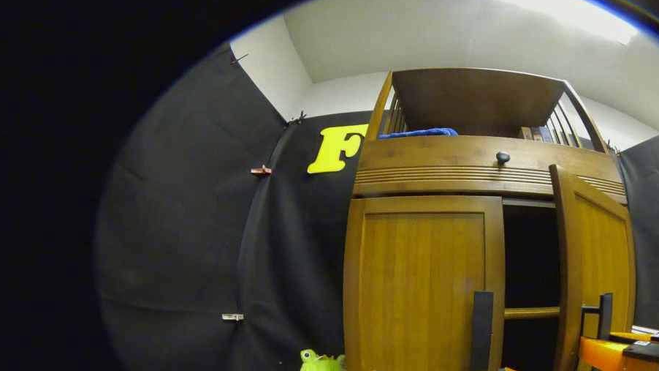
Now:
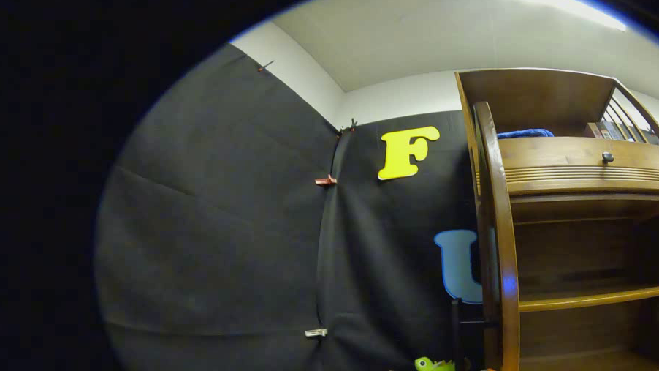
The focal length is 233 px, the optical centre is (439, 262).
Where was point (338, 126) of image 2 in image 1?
[288, 118]
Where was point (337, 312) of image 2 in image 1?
[255, 300]
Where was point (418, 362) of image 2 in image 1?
[303, 354]
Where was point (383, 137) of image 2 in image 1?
[323, 131]
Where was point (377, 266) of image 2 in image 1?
[292, 258]
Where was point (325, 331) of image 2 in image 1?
[241, 317]
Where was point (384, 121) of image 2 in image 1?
[331, 115]
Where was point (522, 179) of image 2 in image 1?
[400, 179]
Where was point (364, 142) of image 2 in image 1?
[305, 135]
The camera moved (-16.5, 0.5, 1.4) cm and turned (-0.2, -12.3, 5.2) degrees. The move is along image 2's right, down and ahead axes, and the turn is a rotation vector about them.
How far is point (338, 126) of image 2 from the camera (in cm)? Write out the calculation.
In image 1: (288, 118)
Lens distortion: too large to triangulate
Estimated depth ~ 108.2 cm
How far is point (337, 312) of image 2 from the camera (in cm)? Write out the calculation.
In image 1: (255, 300)
Lens distortion: too large to triangulate
Estimated depth ~ 88.8 cm
